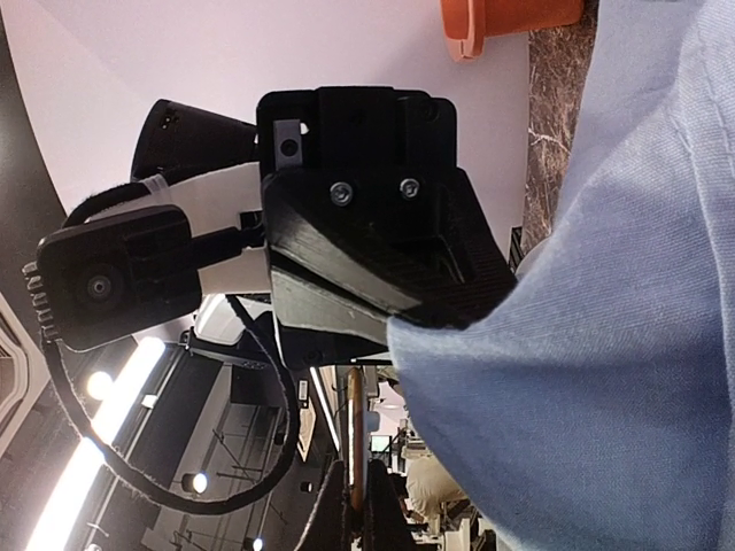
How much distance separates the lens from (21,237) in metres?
1.960

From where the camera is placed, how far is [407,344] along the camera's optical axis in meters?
0.073

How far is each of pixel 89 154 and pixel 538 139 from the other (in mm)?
784

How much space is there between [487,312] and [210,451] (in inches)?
182.45

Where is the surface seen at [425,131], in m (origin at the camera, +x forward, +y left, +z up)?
(0.126, -0.023, 0.049)

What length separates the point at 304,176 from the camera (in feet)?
0.365

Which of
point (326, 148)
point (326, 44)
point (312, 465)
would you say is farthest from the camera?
point (312, 465)

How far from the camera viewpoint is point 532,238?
515 mm

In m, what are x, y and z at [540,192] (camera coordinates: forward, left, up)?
(0.456, -0.233, 0.107)

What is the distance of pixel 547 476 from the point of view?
55mm

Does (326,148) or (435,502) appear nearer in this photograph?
(326,148)

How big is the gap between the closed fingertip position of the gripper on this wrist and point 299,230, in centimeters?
6.6

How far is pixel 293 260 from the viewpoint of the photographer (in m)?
0.113

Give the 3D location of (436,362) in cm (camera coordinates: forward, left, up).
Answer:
(6.8, -1.4, -1.5)

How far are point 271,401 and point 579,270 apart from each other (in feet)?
3.463

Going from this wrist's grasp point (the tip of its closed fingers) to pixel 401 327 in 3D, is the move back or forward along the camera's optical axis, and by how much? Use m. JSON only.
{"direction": "back", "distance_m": 0.019}

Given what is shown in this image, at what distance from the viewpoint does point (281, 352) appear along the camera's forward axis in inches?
5.38

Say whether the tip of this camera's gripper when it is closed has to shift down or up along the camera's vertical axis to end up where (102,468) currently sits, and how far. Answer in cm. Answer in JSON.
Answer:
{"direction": "down", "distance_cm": 31.2}

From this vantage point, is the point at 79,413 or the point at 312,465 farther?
the point at 312,465

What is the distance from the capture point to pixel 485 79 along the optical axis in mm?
489

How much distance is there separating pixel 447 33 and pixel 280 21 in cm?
23.6

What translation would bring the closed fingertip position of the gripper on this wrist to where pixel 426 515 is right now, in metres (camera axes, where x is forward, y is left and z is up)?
(2.368, -0.506, -1.683)

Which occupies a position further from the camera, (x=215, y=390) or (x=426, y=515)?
(x=215, y=390)

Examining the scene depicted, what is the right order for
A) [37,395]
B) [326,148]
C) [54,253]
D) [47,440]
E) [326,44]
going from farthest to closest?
[47,440], [37,395], [326,44], [326,148], [54,253]

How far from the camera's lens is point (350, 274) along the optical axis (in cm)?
8.8

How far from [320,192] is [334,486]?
0.075 m

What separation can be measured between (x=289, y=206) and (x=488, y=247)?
0.052 meters
